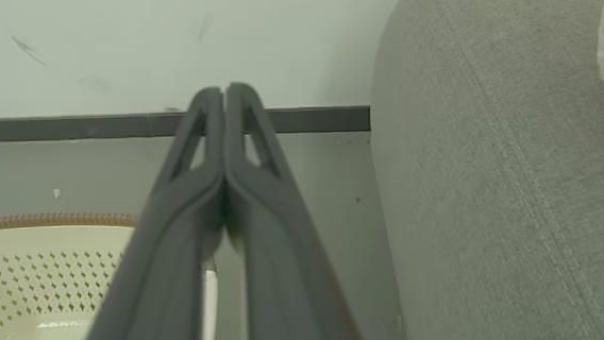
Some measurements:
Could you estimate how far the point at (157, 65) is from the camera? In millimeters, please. Measured from the camera, the point at (157, 65) is 683 mm away.
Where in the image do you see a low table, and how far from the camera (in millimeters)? I don't see any low table in this image.
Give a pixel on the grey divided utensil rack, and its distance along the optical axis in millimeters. I can't find the grey divided utensil rack in this picture.
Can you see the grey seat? yes
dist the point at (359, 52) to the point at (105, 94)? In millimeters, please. The 3D distance between the point at (359, 52) and the point at (105, 94) comes to 355 mm.
